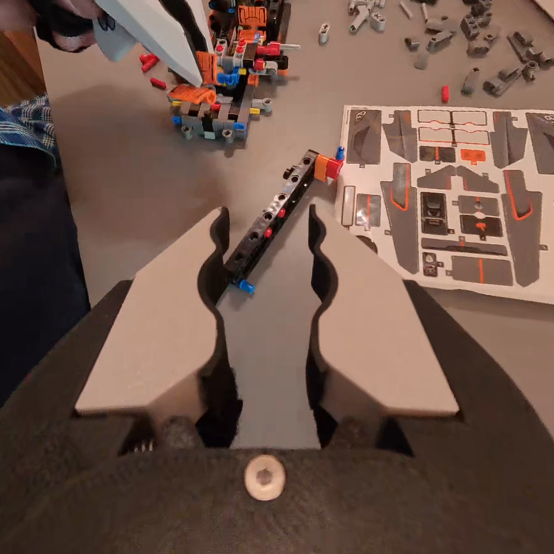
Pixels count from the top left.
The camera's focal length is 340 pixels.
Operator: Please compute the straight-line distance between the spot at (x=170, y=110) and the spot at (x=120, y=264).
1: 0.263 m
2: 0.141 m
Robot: 2: 0.141 m
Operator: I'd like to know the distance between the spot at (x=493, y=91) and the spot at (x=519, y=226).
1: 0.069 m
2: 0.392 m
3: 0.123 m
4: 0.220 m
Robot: 3: 0.123 m
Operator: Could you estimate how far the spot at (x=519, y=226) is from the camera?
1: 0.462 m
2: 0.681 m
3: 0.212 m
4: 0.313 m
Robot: 3: 0.212 m
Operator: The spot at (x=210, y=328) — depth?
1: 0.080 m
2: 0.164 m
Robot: 1: 0.080 m
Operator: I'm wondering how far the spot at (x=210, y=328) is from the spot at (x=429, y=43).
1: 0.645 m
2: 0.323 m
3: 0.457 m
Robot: 2: 0.323 m
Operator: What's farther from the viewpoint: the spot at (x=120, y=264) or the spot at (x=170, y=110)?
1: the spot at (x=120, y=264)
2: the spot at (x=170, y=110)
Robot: 2: the spot at (x=170, y=110)
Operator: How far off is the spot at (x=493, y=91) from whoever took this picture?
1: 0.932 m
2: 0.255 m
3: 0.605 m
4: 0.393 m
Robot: 2: 0.255 m
